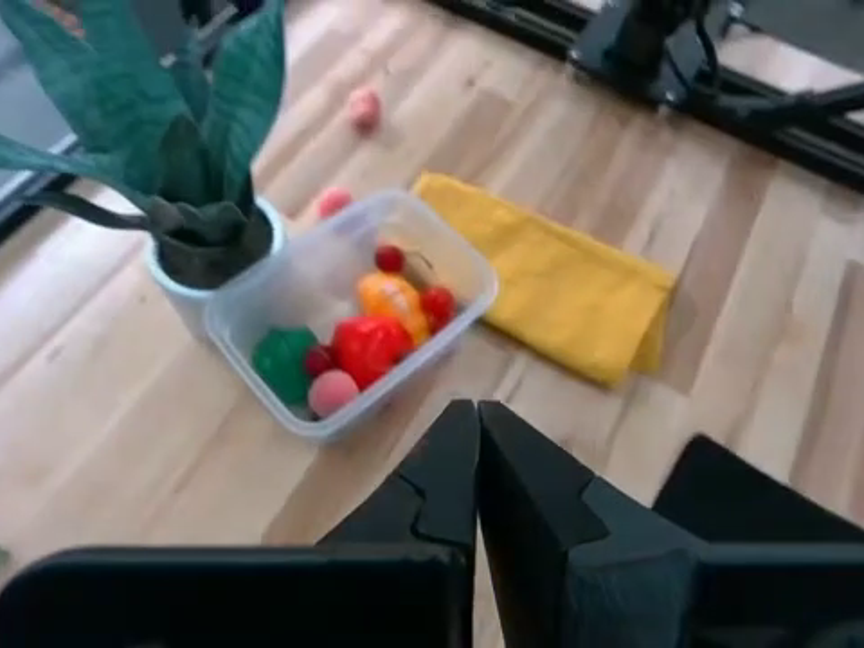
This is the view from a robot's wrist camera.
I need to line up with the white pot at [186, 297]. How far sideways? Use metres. 0.174 left
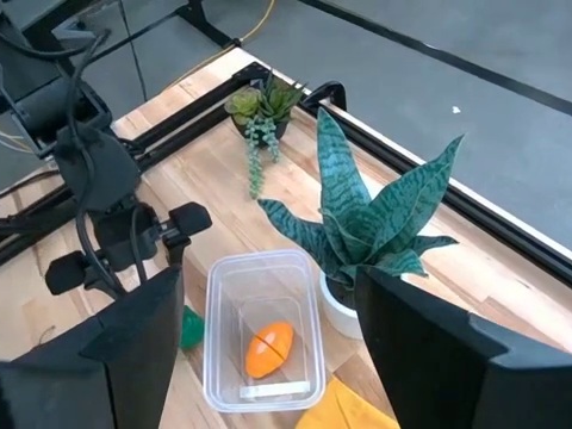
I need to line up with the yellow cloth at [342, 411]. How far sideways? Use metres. 0.101 right
